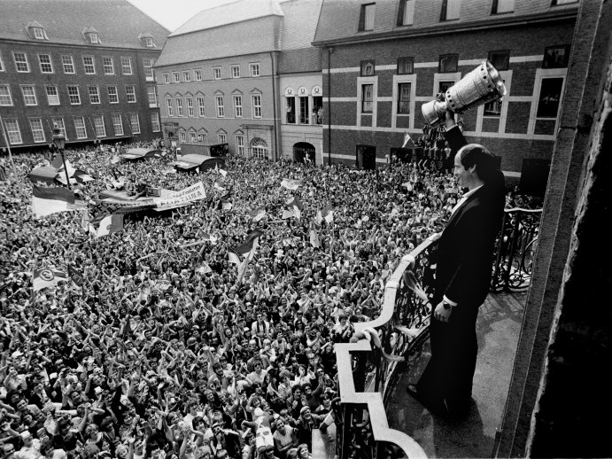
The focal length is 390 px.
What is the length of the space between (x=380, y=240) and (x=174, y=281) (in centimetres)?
626

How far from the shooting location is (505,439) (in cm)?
237

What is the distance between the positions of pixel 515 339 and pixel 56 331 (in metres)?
9.29

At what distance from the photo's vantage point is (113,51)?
4718cm

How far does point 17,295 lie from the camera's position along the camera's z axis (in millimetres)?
11045

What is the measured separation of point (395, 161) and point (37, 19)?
44.1 meters

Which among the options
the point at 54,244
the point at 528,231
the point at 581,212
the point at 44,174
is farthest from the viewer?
the point at 44,174

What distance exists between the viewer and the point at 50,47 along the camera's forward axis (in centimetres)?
4296

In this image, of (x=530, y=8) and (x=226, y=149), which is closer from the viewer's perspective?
(x=530, y=8)

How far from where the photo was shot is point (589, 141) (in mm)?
1736

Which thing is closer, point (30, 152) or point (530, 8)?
point (530, 8)

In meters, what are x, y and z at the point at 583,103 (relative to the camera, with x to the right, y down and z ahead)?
(1.29, -0.59, 1.77)

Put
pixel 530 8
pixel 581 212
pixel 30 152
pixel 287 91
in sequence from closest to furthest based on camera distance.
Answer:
pixel 581 212 → pixel 530 8 → pixel 287 91 → pixel 30 152

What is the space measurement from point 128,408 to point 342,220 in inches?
383

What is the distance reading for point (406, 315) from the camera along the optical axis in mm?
5232

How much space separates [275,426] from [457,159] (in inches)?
178

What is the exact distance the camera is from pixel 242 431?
6.09 m

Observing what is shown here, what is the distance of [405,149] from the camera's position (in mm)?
24443

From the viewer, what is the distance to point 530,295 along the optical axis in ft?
7.08

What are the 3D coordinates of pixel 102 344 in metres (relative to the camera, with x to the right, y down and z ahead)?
(-4.38, 2.47, 8.38)

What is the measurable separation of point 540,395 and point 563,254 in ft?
2.23

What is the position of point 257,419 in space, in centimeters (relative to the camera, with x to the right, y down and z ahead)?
(-74, 289, 588)

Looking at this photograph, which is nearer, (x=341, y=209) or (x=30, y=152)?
(x=341, y=209)
